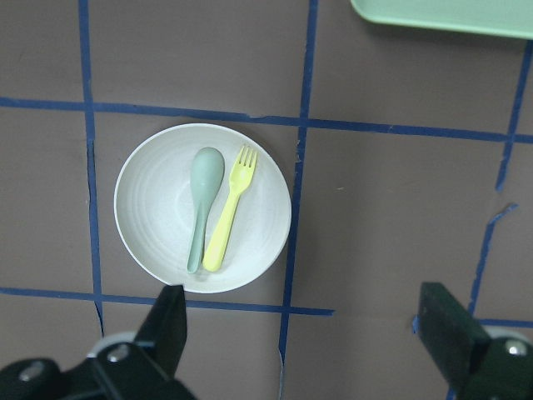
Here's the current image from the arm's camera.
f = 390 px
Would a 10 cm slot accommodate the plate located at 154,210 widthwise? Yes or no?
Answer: no
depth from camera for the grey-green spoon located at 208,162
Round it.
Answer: about 44 cm
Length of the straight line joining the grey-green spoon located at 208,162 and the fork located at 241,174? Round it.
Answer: about 4 cm
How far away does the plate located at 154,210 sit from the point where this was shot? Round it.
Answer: about 46 cm
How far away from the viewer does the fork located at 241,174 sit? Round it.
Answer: about 44 cm
